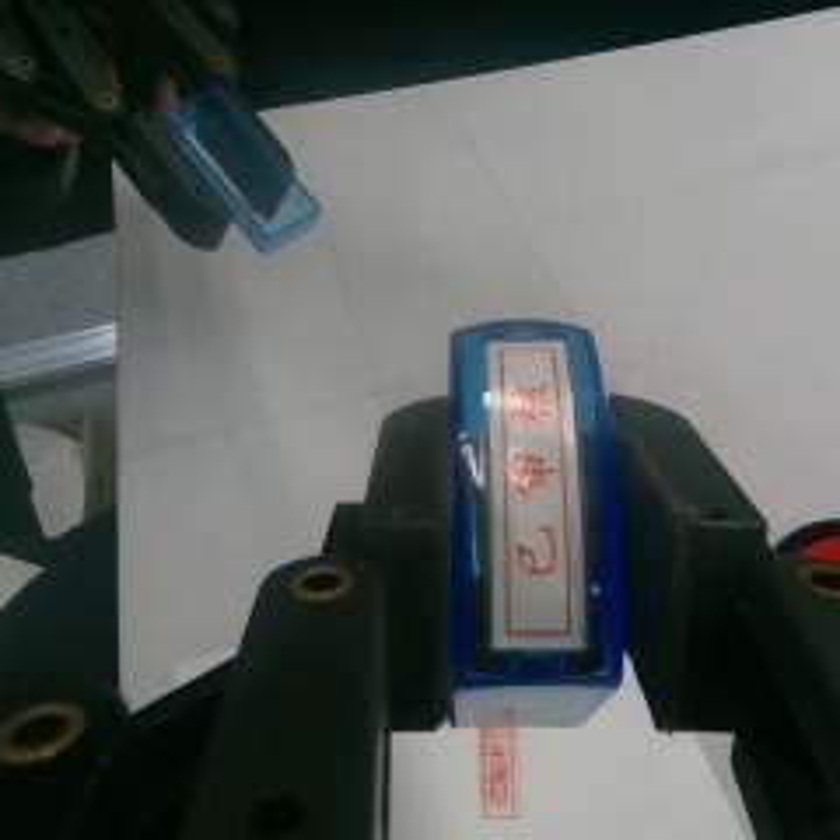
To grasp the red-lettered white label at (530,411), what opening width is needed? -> roughly 0.4 in
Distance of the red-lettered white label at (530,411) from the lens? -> roughly 3.6 in
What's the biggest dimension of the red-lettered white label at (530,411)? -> roughly 1.4 in
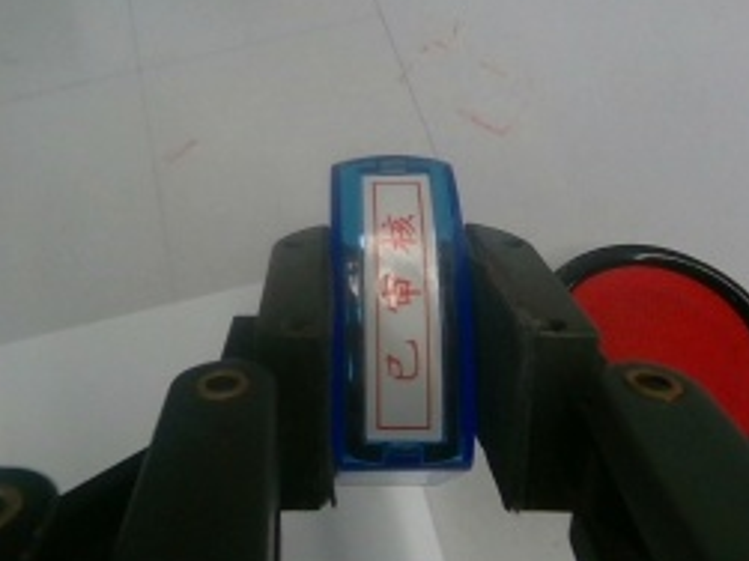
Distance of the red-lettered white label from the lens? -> roughly 3.7 in
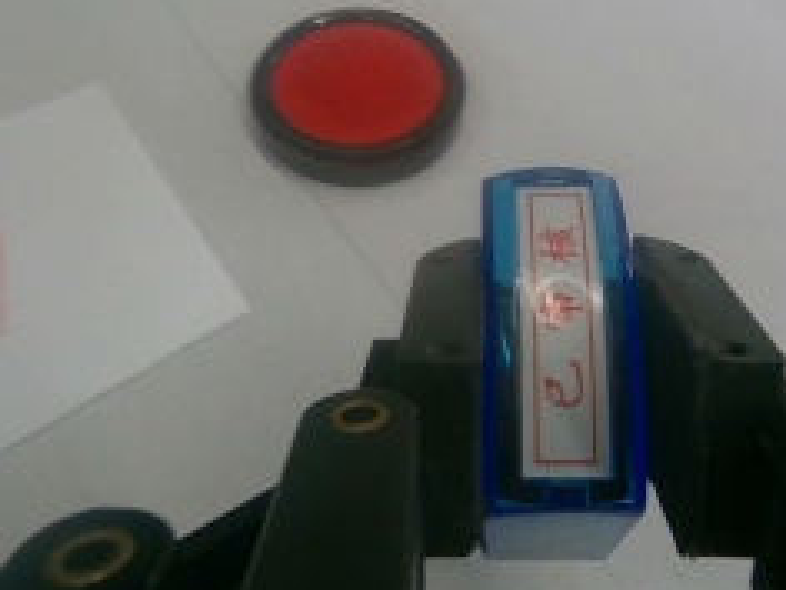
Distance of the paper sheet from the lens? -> roughly 7.9 in
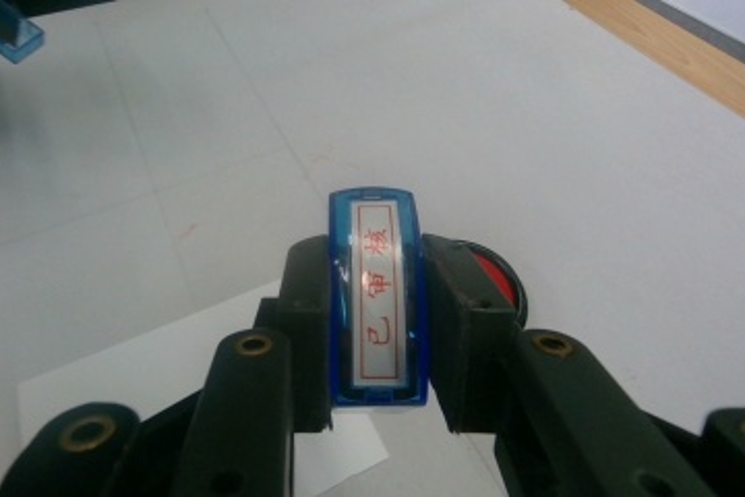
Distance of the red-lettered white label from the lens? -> roughly 3.7 in
